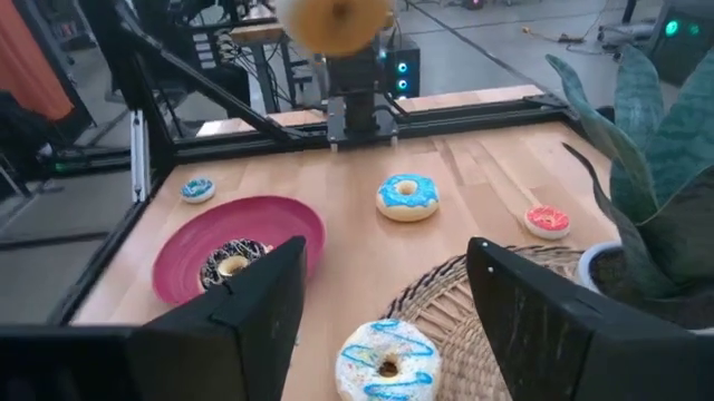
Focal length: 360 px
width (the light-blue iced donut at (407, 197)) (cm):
8.2
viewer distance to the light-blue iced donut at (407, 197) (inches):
18.5
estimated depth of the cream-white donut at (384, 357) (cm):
29.2
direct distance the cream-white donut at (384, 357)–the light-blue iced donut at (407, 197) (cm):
22.5
